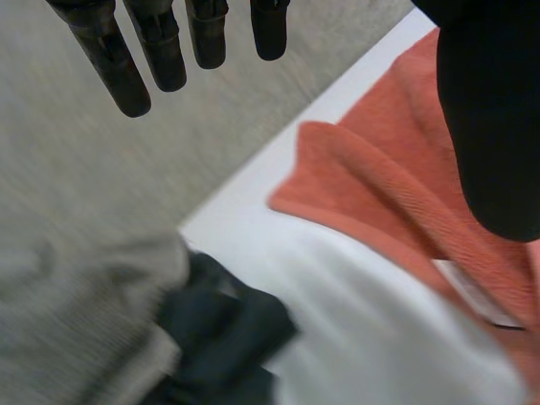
**Question:** Checking: how far is point (485, 323) from my camera right now (centimetres)?
**Answer:** 20.2

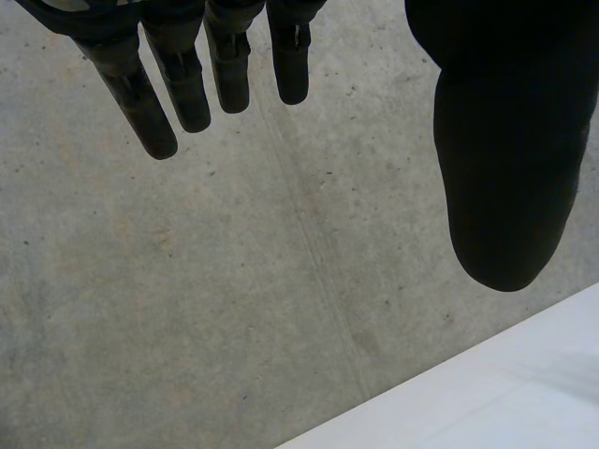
**Question:** Checking: how far is point (208, 218) from my camera right now (centimetres)?
**Answer:** 64.6

